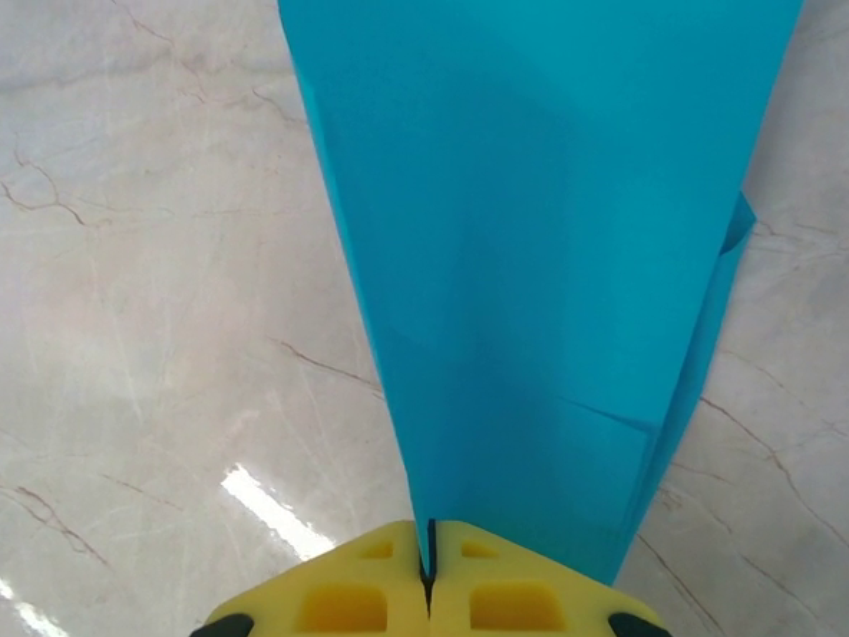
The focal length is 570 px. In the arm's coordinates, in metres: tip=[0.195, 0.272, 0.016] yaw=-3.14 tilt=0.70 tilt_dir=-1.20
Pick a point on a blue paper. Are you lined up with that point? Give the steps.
Blue paper: at (534, 158)
Where the gripper would land if lowered straight down: (444, 544)
Gap right in the picture ≈ 0.020 m
Gap up in the picture ≈ 0.069 m
Picture right, in the arm's axes = (cos(yaw), sin(yaw)) = (cos(-3.14), sin(-3.14)) = (-1.000, -0.002)
Picture up, in the arm's axes = (-sin(yaw), cos(yaw)) = (0.002, -1.000)
Move = gap right × picture right + gap up × picture up = 0.020 × (-1.000, -0.002) + 0.069 × (0.002, -1.000) = (-0.020, -0.069) m
New position = tip + move = (0.195, 0.272) + (-0.020, -0.069) = (0.175, 0.203) m
Length of the move = √((-0.020)² + (-0.069)²) = 0.072 m
Lined up (within 0.02 m)? 0.072 ≥ 0.02, so no
